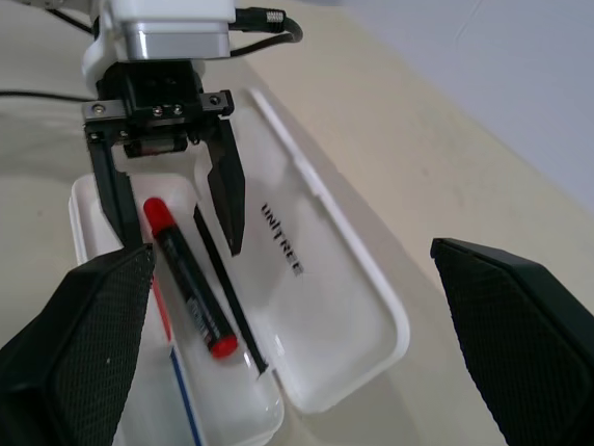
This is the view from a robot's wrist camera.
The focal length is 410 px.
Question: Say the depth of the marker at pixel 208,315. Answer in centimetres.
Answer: 23.9

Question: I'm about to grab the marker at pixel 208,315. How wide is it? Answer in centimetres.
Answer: 1.7

